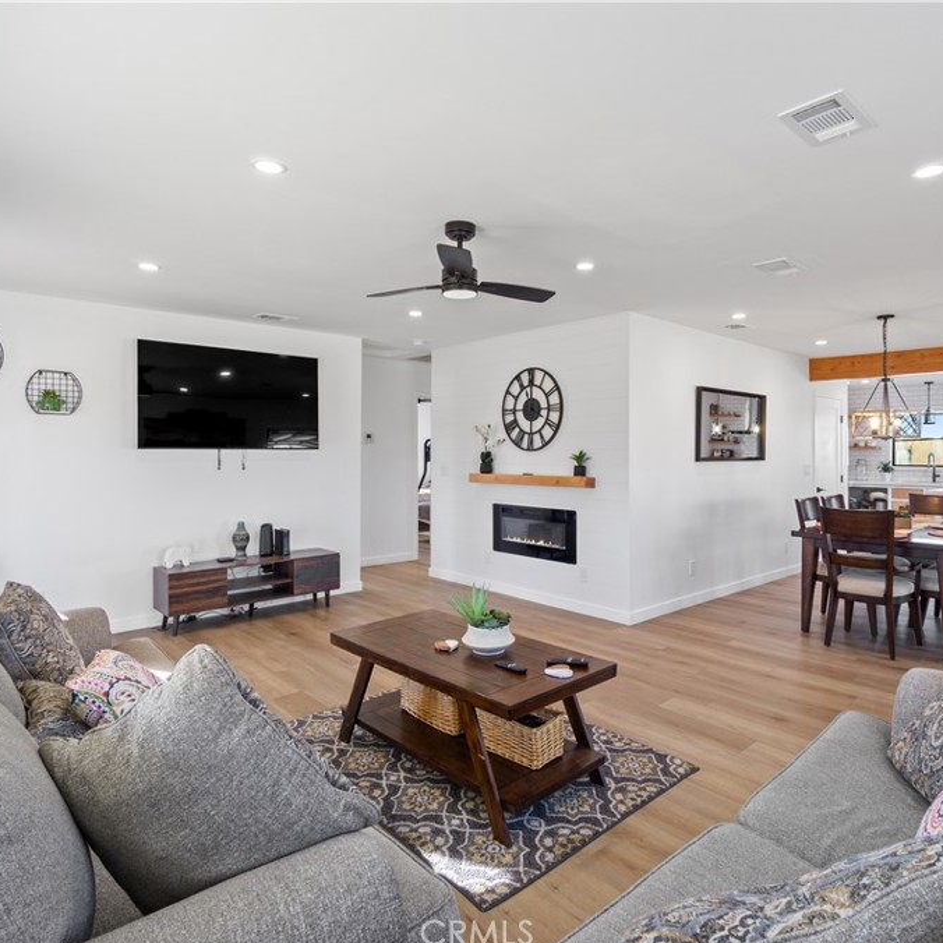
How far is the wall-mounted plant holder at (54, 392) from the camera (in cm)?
414.3
